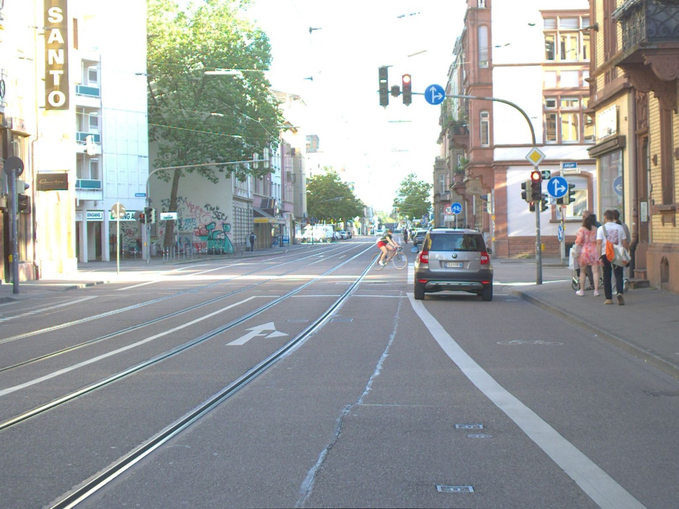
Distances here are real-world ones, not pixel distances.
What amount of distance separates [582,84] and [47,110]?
32.2 m

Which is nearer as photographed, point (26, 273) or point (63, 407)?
point (63, 407)

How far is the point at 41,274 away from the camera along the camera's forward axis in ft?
160

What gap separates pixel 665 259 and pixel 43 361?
1642 cm

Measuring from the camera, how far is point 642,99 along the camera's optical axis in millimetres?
33175

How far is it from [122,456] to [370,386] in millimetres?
4581

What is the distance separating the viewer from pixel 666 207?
31.4 m

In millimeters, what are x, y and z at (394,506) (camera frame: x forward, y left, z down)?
(8782, -333, 1511)

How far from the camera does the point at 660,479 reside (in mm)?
9495

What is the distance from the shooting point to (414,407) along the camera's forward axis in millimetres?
13251

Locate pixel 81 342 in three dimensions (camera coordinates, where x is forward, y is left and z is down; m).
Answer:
(21.84, 3.86, 1.32)

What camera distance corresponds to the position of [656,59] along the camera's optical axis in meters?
28.1

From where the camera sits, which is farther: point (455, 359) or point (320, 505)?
point (455, 359)

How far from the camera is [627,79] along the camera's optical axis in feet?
112

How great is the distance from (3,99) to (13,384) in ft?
98.9

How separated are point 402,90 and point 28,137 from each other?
14.6m

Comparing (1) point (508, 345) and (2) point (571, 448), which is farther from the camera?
(1) point (508, 345)

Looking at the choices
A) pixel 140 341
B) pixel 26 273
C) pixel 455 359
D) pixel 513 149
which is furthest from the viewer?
pixel 513 149

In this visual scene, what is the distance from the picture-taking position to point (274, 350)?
19.4m

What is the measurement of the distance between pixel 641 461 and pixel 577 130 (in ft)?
210

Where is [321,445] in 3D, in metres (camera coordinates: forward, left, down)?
(11.13, 0.14, 1.45)

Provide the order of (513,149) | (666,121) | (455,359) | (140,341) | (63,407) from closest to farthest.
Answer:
(63,407) < (455,359) < (140,341) < (666,121) < (513,149)

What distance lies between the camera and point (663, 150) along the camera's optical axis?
31305 millimetres
